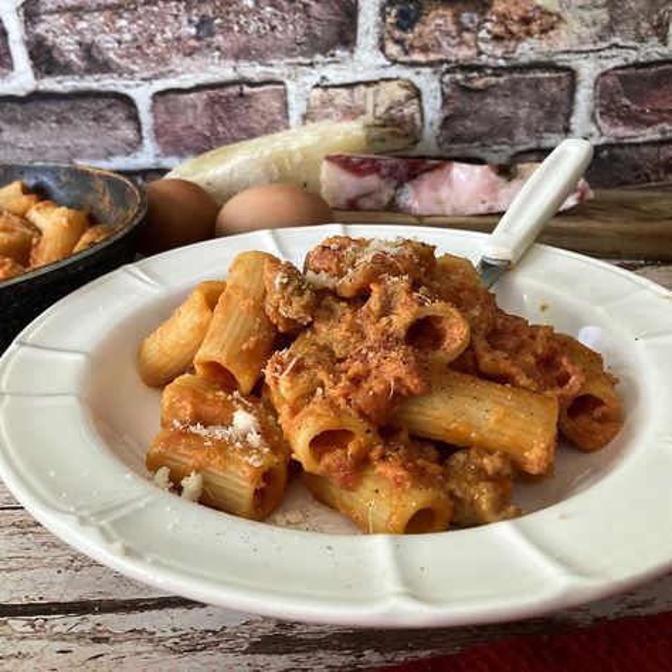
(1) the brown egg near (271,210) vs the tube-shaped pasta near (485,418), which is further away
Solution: the brown egg
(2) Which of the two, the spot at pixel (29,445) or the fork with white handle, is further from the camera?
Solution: the fork with white handle
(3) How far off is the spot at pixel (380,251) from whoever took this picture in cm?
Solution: 43.7 cm
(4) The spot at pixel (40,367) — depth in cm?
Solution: 43.8 cm
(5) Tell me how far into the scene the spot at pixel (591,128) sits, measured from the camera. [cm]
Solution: 70.1 cm
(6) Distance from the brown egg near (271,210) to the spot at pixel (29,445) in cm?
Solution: 23.0 cm
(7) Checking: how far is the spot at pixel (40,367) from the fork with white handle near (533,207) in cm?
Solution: 21.5 cm
